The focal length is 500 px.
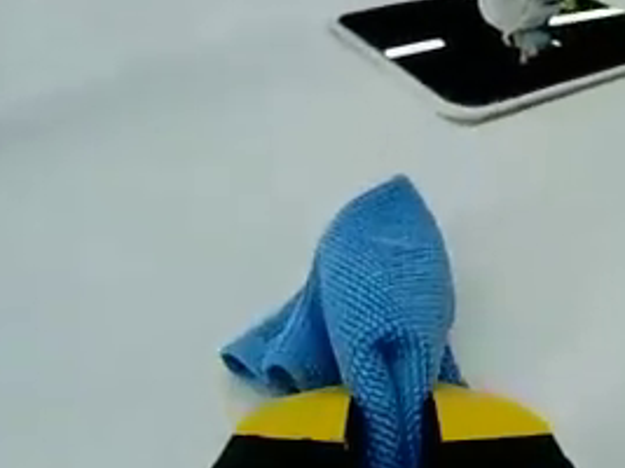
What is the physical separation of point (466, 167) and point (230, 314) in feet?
0.38

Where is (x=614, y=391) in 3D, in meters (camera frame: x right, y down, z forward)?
(0.087, 0.050, 0.122)

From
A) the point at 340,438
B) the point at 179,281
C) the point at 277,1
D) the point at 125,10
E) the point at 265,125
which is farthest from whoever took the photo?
the point at 125,10

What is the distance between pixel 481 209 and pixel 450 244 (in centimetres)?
2.4

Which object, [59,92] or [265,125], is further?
[59,92]

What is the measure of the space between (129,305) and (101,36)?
1.055 feet

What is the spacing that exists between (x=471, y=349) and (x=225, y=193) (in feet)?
0.40

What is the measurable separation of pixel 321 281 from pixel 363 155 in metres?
0.10

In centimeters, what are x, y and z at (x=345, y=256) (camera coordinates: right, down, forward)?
(0.9, 0.6, 13.6)

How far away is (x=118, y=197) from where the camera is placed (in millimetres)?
217

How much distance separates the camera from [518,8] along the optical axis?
0.33 metres

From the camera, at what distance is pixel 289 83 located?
278 millimetres

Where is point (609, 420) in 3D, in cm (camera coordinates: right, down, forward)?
(8.2, 5.7, 11.6)

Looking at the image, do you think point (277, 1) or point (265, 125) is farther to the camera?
point (277, 1)

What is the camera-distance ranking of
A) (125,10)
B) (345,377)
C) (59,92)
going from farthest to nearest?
(125,10), (59,92), (345,377)

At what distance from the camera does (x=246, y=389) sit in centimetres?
14.3

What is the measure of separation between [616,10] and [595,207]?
0.26m

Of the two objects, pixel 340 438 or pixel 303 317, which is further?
pixel 303 317

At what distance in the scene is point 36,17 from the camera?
496mm

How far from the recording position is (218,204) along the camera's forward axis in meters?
0.21

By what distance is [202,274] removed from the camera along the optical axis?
17.8 cm

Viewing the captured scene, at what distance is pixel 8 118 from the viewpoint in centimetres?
29.8

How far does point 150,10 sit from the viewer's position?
42.8cm
